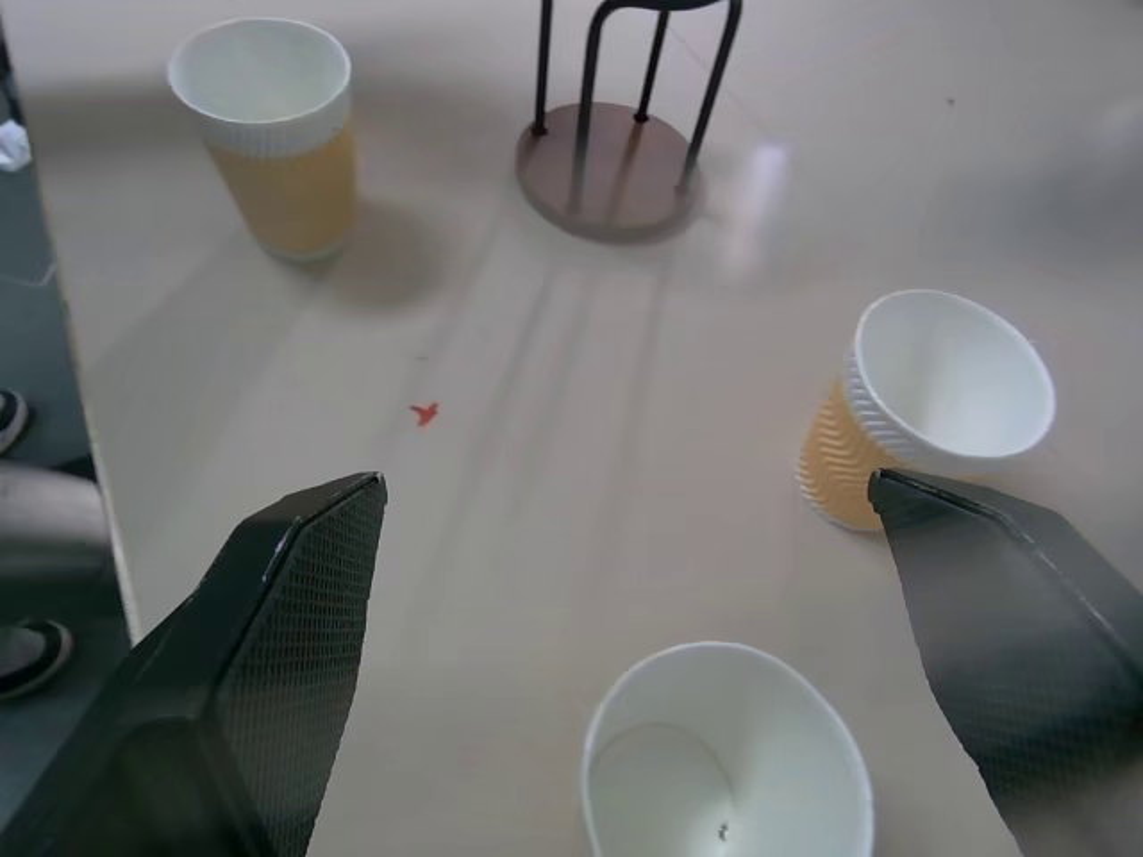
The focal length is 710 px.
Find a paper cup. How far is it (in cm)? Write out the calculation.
Location: (263, 81)
Endpoints: (218, 168), (349, 95)
Span in pixels = √((349 − 218)² + (168 − 95)²) = 150 px
True span ≈ 6.4 cm
Depth = focal length × true span ÷ span in pixels = 710 × 6.4 ÷ 150 = 30.3 cm
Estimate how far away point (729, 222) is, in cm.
38.5
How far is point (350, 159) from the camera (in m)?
0.33
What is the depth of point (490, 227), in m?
0.37
